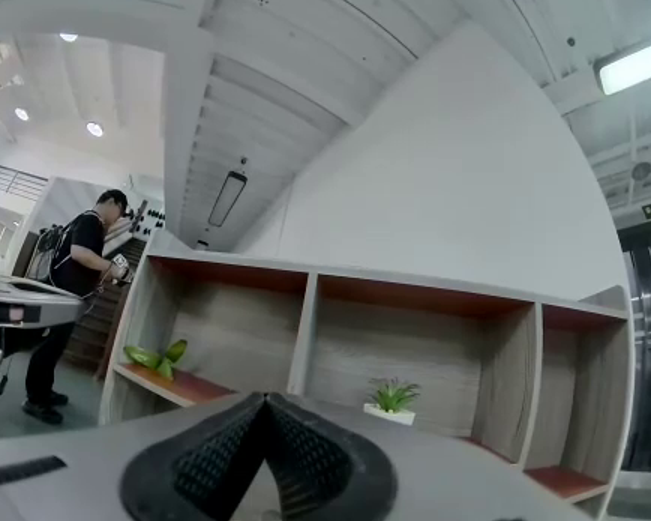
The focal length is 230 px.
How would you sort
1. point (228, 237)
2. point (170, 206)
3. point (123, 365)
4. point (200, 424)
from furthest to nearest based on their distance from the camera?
point (228, 237) > point (170, 206) > point (123, 365) > point (200, 424)

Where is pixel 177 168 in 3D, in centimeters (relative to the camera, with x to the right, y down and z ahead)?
(-152.9, -104.1, 203.8)

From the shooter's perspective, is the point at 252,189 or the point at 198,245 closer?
the point at 252,189

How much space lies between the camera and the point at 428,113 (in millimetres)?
1013

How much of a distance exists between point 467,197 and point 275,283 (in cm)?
72.1

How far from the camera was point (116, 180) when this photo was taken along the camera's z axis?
10.949ft

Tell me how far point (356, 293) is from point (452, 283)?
13.6 centimetres

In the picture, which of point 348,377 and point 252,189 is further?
point 252,189

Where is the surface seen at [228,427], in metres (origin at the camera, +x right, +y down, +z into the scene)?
(-0.033, 0.062, 0.065)

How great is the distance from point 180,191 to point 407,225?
2643mm

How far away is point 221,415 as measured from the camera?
7.0 cm

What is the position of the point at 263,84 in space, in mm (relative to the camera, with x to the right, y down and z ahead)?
(-394, -1330, 1453)

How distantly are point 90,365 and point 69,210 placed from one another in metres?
2.417

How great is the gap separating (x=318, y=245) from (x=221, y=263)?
1117 millimetres

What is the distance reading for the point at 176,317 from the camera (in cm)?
40.9

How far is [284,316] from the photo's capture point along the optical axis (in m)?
0.404

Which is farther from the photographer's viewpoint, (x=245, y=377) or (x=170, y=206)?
(x=170, y=206)

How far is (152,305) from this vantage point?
1.118ft

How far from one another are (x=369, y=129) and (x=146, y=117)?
9.825ft

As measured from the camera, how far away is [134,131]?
238.8 centimetres

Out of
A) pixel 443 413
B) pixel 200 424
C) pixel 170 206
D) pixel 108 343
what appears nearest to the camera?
pixel 200 424

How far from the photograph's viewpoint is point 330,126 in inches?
70.57

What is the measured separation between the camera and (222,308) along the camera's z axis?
416mm
